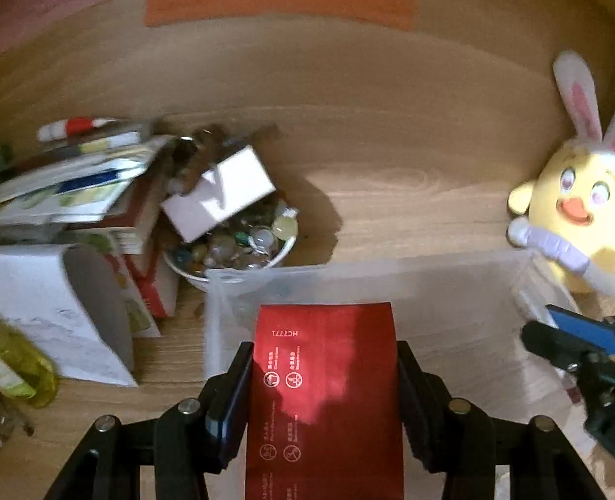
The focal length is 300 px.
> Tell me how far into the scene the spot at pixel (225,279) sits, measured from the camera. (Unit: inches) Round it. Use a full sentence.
The camera is separated from the spot at pixel (225,279) by 7 inches.
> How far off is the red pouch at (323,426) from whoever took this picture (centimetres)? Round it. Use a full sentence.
In this image, the depth of the red pouch at (323,426) is roughly 8 centimetres.
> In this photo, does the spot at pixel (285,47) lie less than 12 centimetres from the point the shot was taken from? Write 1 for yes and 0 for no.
0
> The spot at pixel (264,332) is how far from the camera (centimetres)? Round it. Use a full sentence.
In camera coordinates, the spot at pixel (264,332) has a depth of 11 centimetres.
